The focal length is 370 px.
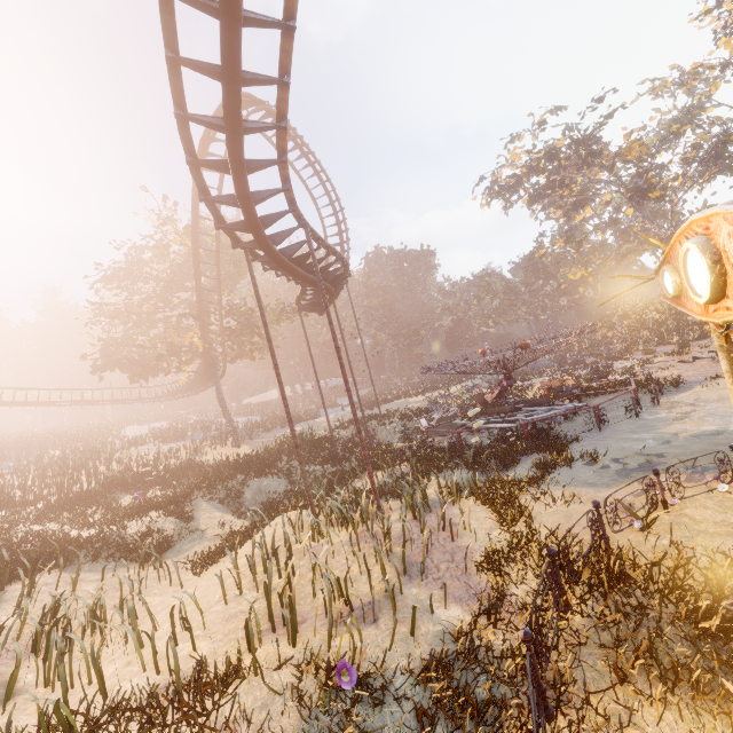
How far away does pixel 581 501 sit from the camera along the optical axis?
955cm

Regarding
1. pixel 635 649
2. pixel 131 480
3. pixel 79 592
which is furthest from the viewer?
pixel 131 480

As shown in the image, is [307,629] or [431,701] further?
[307,629]

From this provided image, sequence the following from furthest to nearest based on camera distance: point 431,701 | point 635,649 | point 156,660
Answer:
1. point 156,660
2. point 635,649
3. point 431,701

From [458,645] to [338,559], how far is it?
4.06 metres

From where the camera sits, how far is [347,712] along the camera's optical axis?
5.01 m

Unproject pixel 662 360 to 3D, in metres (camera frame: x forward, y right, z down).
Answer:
(28.27, 22.83, -0.49)

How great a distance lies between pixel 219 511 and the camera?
16.6 m

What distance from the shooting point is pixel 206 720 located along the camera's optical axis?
4758 mm

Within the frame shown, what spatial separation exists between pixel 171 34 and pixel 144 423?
190ft

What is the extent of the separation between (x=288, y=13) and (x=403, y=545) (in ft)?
35.5

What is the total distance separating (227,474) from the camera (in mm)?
19203

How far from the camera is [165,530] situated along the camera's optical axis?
1418cm

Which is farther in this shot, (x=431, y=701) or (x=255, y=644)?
(x=255, y=644)

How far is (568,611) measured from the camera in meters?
6.29

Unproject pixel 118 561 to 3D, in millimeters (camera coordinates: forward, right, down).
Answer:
(12594, -8520, 6710)

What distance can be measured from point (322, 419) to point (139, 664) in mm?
33675

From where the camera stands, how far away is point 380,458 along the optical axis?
1672cm

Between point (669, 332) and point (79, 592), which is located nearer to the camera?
point (79, 592)

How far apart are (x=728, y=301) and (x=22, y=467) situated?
112ft

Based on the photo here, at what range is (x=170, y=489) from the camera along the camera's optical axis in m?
21.1

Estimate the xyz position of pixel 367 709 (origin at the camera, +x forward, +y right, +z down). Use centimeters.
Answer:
(512, 1, 480)

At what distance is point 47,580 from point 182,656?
7.98 m
